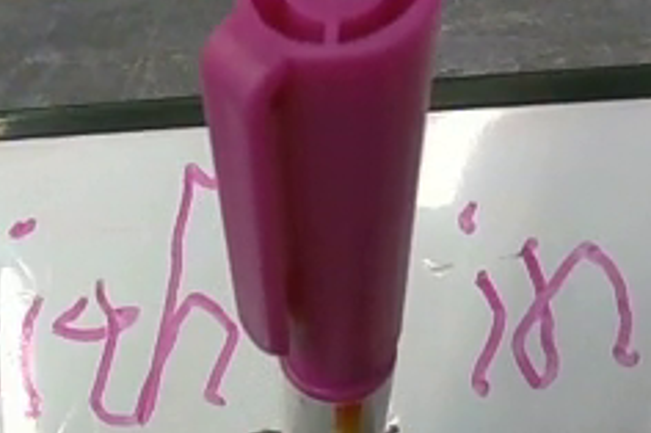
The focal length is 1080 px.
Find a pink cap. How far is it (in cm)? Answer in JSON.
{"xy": [318, 59], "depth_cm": 6.0}
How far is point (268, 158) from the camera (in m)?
0.066
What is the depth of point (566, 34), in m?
0.376
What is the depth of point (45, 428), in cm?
21.7
